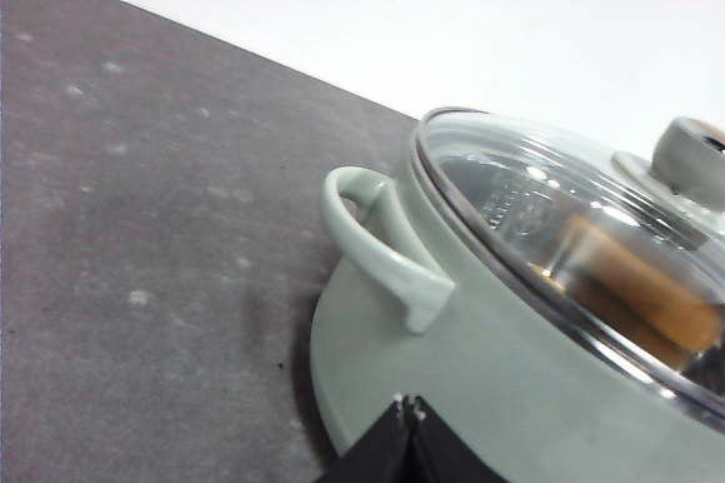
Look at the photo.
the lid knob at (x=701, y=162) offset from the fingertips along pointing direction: 4.7 inches
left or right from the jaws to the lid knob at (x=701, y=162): right
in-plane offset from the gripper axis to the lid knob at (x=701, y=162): 4.6 inches right, then 1.7 inches up
